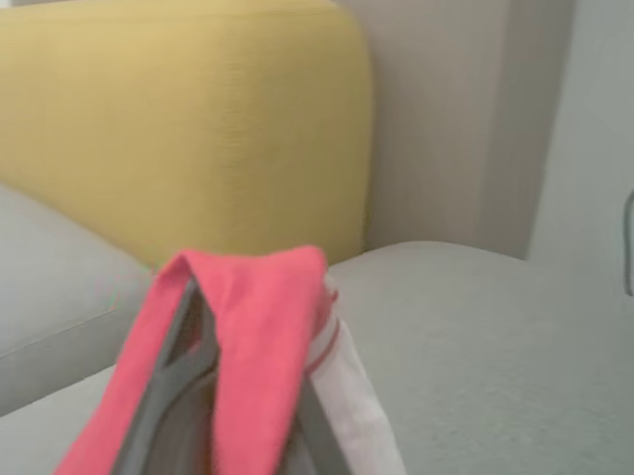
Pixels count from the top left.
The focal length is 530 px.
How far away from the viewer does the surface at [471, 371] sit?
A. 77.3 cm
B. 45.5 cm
B
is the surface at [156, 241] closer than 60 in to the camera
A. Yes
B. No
A
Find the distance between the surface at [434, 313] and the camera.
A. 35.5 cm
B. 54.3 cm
B
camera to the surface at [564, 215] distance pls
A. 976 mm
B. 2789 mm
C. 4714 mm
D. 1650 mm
A
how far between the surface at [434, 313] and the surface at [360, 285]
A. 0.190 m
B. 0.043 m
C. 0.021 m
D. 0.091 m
D
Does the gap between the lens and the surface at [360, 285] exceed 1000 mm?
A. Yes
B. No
B
